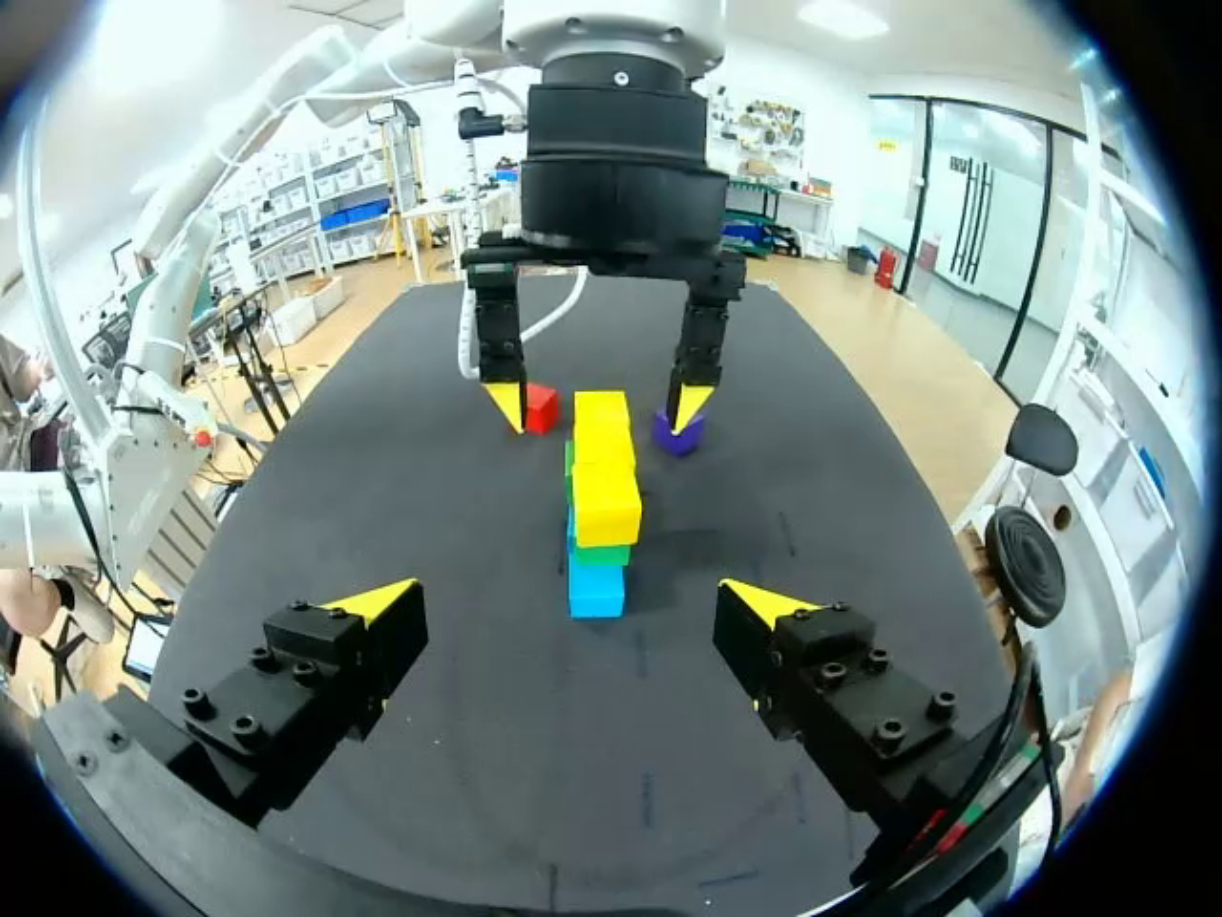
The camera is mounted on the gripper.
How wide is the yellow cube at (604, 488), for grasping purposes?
About 2.9 cm
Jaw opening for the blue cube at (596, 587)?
About 2.9 cm
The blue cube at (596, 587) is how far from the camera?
About 21.3 cm
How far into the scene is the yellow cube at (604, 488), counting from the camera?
About 18.9 cm
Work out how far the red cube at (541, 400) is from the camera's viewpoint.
About 34.3 cm
